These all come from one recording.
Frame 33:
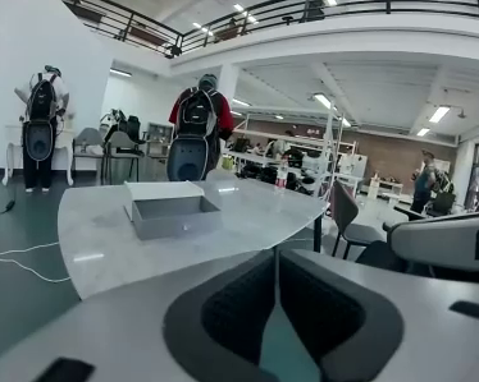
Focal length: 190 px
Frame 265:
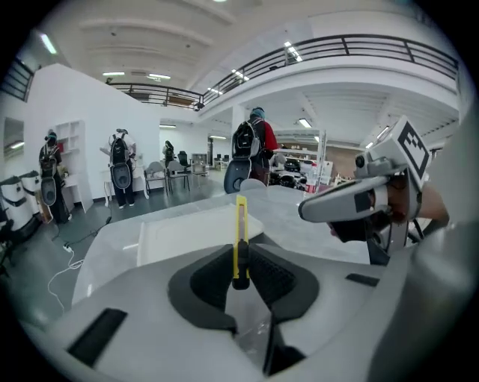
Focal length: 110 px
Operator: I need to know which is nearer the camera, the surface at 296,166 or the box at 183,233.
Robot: The box at 183,233.
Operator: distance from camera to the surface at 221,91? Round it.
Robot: 11 feet.
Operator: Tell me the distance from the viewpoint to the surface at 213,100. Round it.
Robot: 10 feet.
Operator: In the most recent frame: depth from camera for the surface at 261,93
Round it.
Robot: 7 feet.
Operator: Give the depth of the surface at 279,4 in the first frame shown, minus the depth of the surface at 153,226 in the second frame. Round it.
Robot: 8 feet.
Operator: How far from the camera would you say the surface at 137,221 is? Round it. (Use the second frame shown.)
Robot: 1 foot.
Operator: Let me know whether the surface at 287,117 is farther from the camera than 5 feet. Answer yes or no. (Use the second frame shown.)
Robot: Yes.
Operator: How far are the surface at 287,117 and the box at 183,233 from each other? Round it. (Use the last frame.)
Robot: 16 feet.
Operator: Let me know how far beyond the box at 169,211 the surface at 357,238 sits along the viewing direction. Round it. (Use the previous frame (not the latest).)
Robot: 2 feet.
